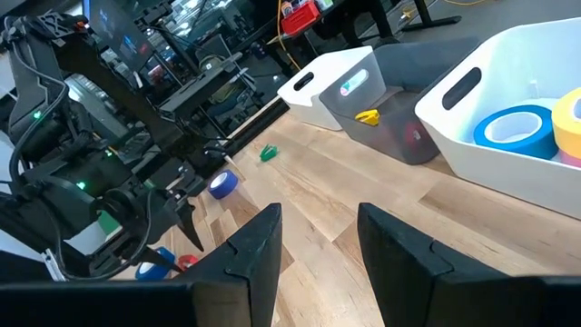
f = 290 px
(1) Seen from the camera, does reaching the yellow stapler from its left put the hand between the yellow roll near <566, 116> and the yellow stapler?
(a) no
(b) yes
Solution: (a) no
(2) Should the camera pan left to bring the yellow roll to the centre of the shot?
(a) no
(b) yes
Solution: (a) no
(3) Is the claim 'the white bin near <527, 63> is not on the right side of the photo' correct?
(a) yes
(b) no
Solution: (b) no
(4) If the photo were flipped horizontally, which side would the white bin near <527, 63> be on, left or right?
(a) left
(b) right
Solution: (a) left
